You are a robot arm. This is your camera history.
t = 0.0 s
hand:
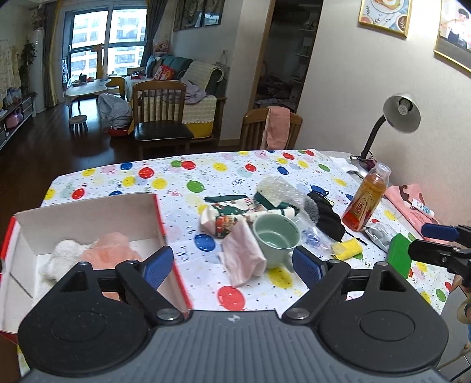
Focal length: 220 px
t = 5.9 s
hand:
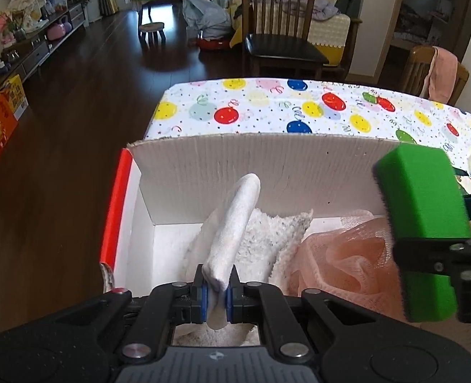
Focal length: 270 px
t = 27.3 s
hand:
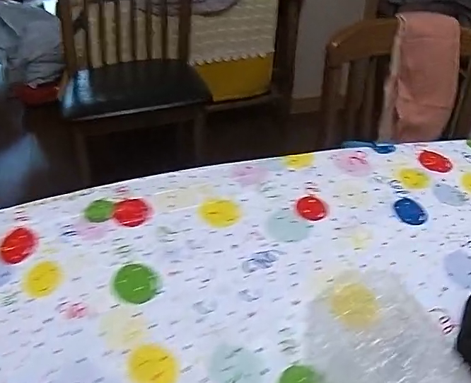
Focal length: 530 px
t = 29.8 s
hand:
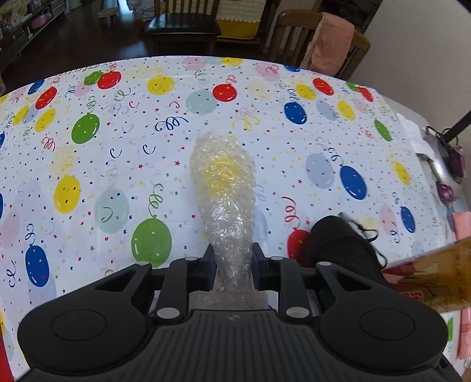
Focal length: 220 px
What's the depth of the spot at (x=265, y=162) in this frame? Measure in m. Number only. 0.249
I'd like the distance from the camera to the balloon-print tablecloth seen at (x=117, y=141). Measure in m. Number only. 0.229
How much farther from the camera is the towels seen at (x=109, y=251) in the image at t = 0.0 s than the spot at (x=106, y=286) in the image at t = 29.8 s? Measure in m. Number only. 0.192
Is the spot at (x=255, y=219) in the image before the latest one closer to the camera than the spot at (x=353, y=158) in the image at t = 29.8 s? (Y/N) N
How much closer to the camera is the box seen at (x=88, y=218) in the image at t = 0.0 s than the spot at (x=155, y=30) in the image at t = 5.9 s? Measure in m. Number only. 1.980
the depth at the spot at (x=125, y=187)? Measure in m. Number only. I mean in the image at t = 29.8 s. 0.209
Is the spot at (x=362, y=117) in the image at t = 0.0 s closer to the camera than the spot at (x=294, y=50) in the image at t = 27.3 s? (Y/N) Y
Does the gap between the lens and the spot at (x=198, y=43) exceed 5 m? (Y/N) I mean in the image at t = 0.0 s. N
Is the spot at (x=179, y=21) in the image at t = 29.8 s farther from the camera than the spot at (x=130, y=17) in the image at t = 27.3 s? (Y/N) N
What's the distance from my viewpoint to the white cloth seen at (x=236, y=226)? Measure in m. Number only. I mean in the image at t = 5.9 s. 0.132
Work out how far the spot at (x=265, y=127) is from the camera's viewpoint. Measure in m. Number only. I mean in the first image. 1.229
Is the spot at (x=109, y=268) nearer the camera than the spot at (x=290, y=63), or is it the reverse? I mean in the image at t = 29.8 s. spot at (x=109, y=268)
